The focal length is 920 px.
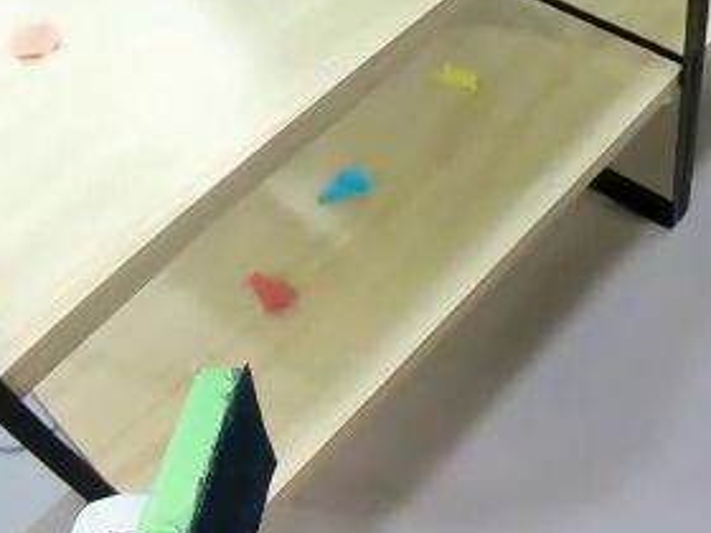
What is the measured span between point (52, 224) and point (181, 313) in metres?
0.199

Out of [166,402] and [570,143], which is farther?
[570,143]

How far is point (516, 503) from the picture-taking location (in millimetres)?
559

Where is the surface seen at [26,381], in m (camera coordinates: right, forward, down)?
(-0.102, 0.272, 0.037)

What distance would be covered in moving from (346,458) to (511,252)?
204 mm

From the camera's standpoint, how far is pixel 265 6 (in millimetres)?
339

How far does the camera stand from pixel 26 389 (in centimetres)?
27.3

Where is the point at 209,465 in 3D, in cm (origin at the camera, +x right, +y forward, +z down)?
(-2.0, 12.1, 2.7)

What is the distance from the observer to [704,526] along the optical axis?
52.2 cm

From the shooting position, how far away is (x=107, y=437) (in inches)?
17.93

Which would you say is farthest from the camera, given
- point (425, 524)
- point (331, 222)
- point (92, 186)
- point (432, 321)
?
point (425, 524)

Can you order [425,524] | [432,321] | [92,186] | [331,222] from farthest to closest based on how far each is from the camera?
[425,524], [331,222], [432,321], [92,186]

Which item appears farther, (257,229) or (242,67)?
(257,229)

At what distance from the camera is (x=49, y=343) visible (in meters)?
0.272

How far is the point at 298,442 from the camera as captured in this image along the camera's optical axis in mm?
434

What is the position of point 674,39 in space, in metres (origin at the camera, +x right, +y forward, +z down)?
(0.199, 0.543, -0.142)

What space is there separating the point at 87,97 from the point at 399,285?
7.99 inches

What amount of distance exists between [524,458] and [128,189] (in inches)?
14.31

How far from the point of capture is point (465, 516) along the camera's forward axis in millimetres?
561

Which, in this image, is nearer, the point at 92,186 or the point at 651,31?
the point at 92,186

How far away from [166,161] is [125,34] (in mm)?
76

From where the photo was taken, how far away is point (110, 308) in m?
0.284

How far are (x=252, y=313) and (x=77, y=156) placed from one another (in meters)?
0.186
